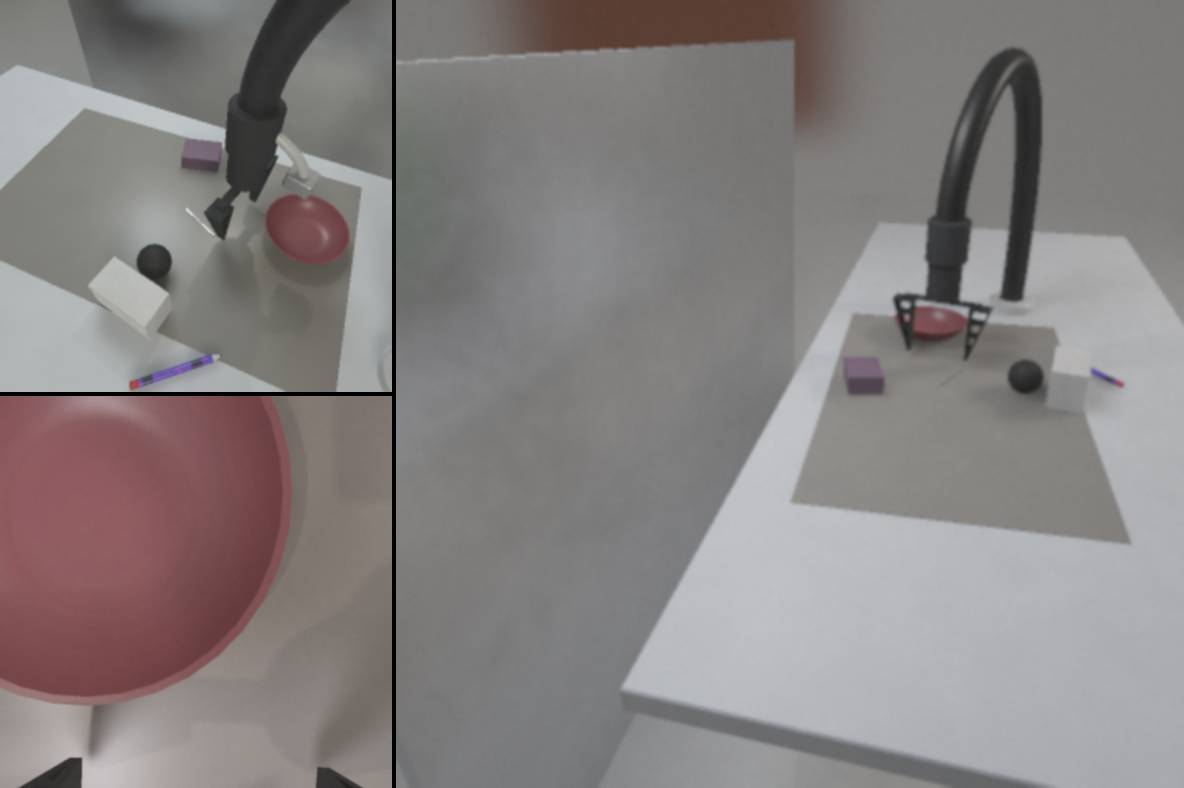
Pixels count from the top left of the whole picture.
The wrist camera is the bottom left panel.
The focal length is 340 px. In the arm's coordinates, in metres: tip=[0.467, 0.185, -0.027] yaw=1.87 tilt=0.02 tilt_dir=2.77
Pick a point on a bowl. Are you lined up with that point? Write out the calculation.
Bowl: at (105, 529)
Spot straight below the gripper: (197, 762)
Gap right in the image ~ -0.040 m
Gap up in the image ~ 0.097 m
Image right, in the arm's axes = (cos(yaw), sin(yaw)) = (cos(1.87), sin(1.87)) = (-0.295, 0.956)
Image up, in the arm's axes = (-sin(yaw), cos(yaw)) = (-0.956, -0.295)
Move = gap right * image right + gap up * image up = -0.040 * (-0.295, 0.956) + 0.097 * (-0.956, -0.295) = (-0.081, -0.067) m
New position = tip + move = (0.467, 0.185) + (-0.081, -0.067) = (0.386, 0.118) m
Length of the move = sqrt((-0.081)**2 + (-0.067)**2) = 0.105 m
Lined up (within 0.02 m)? 0.105 >= 0.02, so no
